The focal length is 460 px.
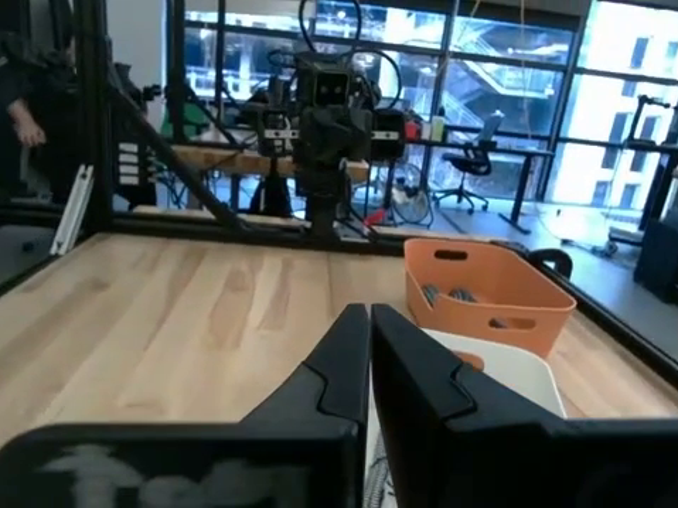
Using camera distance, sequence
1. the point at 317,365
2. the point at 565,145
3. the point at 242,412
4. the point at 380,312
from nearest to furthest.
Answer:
the point at 317,365 < the point at 380,312 < the point at 242,412 < the point at 565,145

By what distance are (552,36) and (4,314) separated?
15.986 ft

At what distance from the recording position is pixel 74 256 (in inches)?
24.95

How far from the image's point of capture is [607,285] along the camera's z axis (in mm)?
3365

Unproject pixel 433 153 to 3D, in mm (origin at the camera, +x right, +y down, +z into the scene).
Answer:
(937, -992, 4566)

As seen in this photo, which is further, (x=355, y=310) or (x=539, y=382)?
(x=539, y=382)

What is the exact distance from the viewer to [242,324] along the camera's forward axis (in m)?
0.506

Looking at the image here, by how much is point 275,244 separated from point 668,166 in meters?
4.304

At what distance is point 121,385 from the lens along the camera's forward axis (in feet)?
1.254

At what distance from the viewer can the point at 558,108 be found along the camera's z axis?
14.477 feet

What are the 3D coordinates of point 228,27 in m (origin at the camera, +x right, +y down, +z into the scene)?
(-0.797, -1.636, 3.308)

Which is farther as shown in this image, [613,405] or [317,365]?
[613,405]

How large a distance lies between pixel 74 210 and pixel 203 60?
3020mm

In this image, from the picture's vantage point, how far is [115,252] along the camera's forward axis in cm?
66.8

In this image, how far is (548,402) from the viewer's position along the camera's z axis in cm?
30.4

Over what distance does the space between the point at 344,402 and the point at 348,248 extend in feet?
2.357

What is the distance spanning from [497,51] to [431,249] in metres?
4.288

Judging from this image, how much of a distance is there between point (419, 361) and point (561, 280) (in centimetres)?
71.6

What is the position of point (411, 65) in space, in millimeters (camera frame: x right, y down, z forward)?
(664, -1730, 4231)

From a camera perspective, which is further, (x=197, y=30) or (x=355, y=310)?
(x=197, y=30)

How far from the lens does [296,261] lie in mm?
712

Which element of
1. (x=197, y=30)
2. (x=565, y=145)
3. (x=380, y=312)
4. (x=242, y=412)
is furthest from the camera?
(x=565, y=145)

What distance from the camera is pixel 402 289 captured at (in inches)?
25.72
